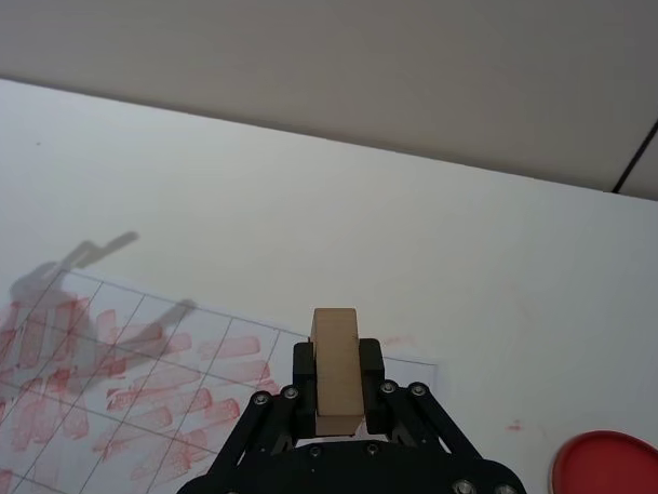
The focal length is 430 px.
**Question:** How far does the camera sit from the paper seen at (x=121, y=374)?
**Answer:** 25.9 cm

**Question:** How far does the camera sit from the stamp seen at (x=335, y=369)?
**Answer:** 16.2 cm

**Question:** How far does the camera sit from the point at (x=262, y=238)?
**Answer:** 31.8 cm

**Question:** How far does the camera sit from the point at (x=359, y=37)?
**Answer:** 31.7 cm

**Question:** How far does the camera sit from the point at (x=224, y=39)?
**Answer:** 35.5 cm

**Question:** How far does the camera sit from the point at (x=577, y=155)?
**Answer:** 32.7 cm

